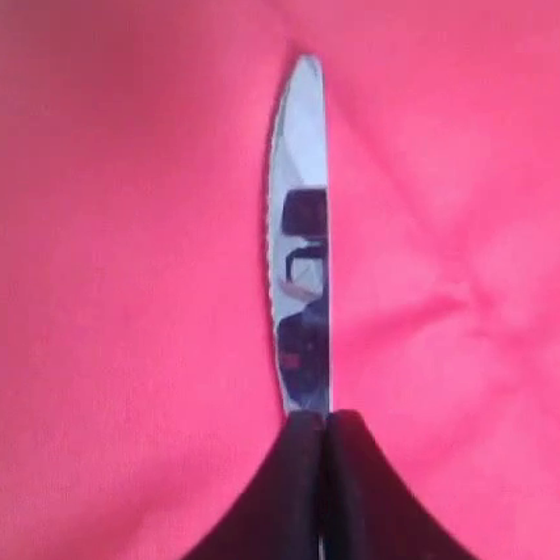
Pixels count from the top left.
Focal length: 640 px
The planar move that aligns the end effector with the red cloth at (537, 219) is 2.1 inches right and 1.2 inches up.
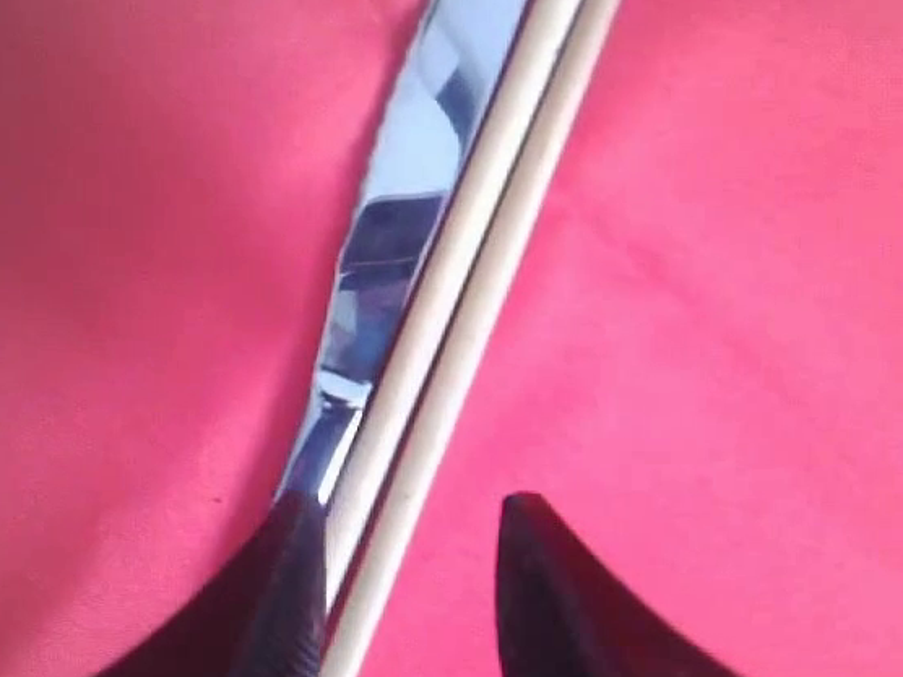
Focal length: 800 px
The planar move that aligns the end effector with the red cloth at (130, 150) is 2.0 inches left and 2.1 inches up.
